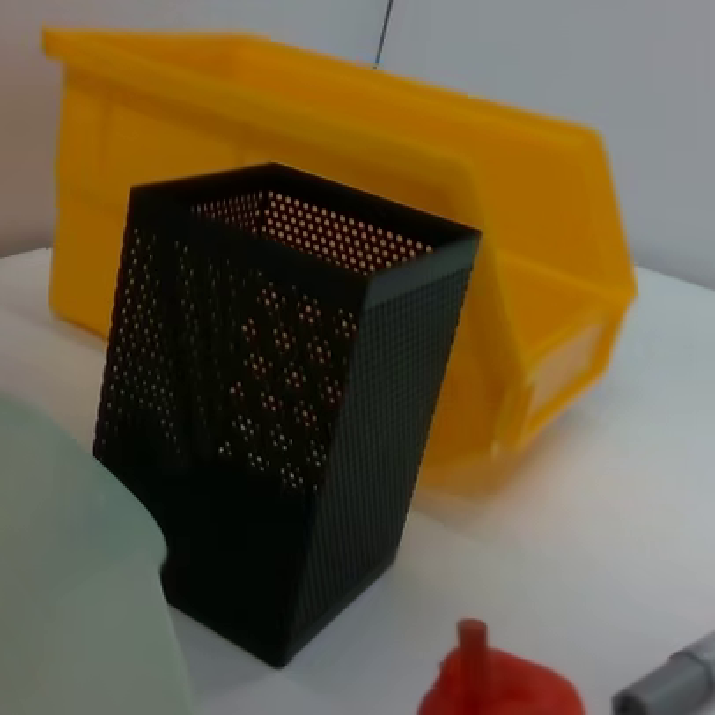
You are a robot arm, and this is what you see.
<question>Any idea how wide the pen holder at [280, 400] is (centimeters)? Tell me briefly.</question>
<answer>Best guess: 9.5 cm.</answer>
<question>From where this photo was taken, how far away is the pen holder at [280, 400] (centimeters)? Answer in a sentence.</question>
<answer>The depth is 25.4 cm.</answer>
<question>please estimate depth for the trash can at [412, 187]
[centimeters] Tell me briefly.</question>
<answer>Close to 33.8 cm.</answer>
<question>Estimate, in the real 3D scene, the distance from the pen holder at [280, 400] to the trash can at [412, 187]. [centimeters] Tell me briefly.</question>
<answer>Looks like 11.1 cm.</answer>
